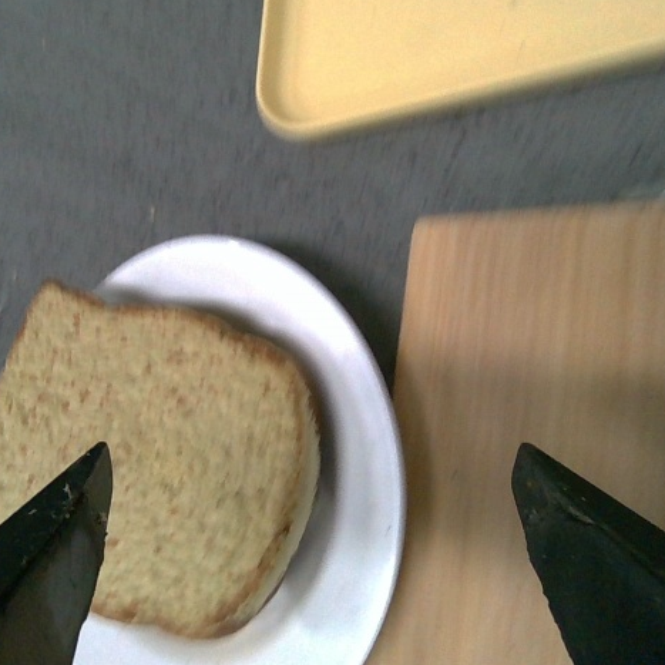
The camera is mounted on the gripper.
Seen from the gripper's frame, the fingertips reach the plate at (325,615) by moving 1.5cm right, 10.0cm down and 3.5cm forward.
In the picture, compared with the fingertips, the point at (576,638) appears lower.
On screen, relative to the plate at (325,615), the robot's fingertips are higher.
